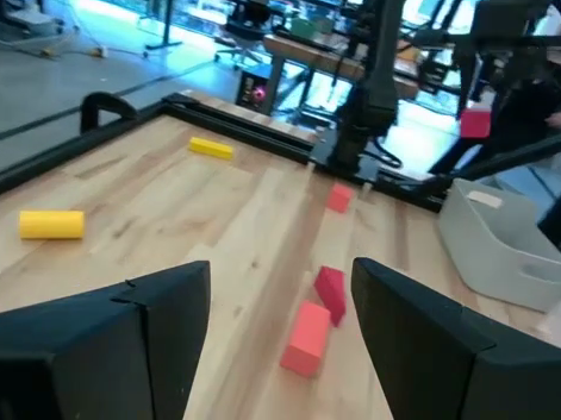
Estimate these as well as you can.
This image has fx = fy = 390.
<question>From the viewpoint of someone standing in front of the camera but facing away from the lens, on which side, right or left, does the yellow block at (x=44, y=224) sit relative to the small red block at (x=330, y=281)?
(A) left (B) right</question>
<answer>A</answer>
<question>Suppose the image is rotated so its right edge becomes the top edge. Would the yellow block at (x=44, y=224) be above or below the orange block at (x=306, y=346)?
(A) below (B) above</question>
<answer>A</answer>
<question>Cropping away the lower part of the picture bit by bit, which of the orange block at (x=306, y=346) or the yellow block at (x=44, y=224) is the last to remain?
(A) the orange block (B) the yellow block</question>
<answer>B</answer>
